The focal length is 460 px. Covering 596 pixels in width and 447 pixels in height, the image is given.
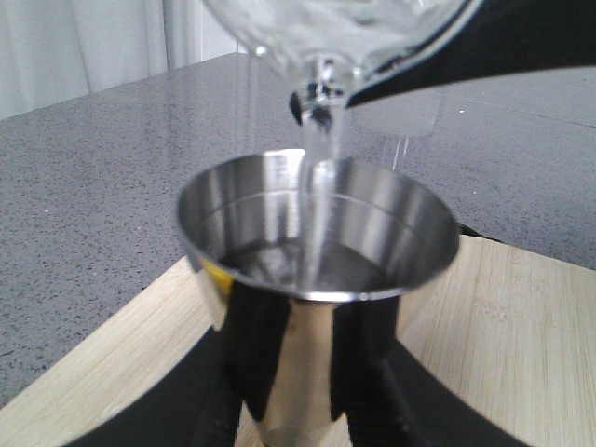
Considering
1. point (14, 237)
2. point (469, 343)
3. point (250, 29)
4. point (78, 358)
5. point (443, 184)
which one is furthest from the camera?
point (443, 184)

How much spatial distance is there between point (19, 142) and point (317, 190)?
0.461m

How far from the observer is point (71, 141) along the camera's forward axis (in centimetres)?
47.0

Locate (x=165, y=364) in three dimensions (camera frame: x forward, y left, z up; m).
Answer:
(0.224, 0.065, -0.077)

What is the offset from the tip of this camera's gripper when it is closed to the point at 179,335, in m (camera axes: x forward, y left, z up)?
(0.124, 0.062, -0.035)

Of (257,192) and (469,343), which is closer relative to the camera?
(257,192)

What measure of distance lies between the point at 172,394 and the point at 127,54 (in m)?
0.654

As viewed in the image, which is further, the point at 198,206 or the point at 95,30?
the point at 95,30

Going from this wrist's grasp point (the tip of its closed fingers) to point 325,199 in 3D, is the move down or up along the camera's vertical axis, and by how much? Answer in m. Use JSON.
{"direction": "up", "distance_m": 0.034}

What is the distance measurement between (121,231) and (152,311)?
112mm

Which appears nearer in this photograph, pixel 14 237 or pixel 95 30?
pixel 14 237

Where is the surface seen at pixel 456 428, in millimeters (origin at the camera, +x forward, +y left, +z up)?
(66, -22, -32)

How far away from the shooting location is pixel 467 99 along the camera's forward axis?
0.758m

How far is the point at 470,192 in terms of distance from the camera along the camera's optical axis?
46.1 cm

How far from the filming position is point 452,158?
0.533 meters

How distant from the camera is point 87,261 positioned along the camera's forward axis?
1.020ft

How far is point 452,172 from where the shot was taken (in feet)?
1.637

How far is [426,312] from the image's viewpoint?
27.5 centimetres

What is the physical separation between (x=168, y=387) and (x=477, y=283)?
0.269 m

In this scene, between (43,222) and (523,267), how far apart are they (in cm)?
35.1

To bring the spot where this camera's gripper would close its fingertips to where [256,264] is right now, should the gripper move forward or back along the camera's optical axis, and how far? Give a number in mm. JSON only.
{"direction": "back", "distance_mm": 19}

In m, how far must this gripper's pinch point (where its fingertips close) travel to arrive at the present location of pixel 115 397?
0.132

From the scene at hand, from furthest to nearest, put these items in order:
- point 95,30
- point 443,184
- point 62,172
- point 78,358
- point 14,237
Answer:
point 95,30, point 443,184, point 62,172, point 14,237, point 78,358

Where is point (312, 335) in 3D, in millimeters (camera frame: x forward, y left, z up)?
(62, -2, -18)

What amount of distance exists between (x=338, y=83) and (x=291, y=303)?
41 mm

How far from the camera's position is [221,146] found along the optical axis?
49.9 centimetres

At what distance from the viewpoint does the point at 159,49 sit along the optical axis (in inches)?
27.47
